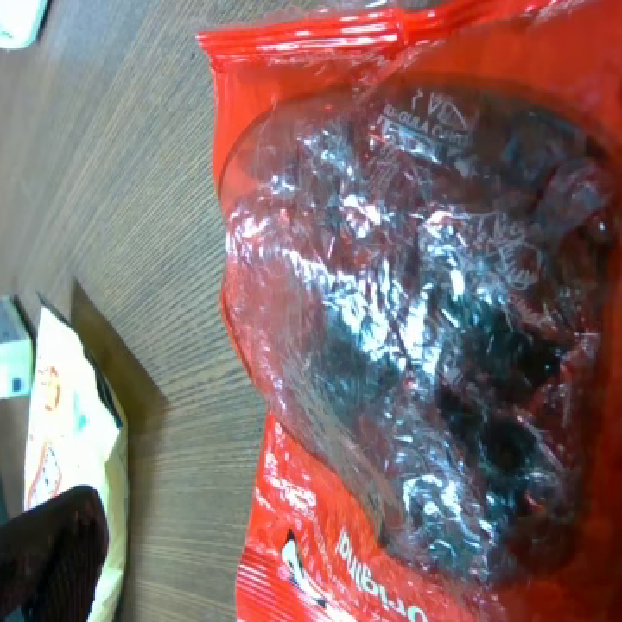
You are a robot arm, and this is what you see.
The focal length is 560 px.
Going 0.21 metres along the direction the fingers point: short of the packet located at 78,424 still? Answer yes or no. No
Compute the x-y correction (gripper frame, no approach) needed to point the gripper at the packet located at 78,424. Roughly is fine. 6 inches left, 4 inches down
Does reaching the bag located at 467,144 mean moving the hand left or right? Right
